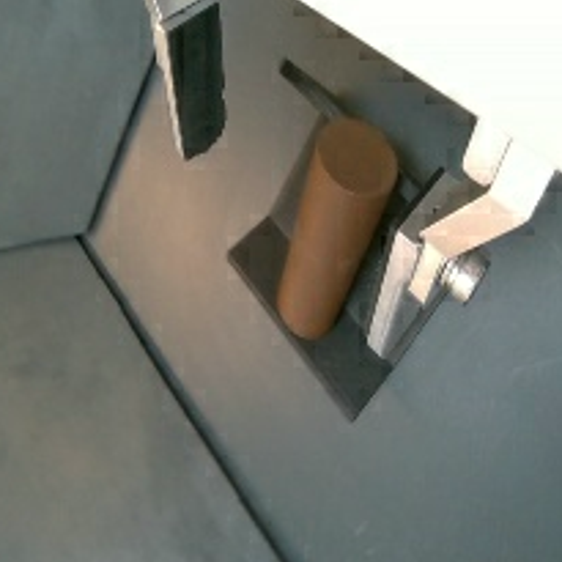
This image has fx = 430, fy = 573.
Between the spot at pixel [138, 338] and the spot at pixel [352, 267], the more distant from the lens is the spot at pixel [138, 338].
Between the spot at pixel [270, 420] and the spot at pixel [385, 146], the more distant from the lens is the spot at pixel [270, 420].
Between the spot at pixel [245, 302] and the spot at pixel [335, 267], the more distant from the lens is the spot at pixel [245, 302].
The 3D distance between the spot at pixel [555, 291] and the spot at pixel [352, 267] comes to 115 millimetres.
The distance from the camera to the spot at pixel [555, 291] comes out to 243 millimetres.
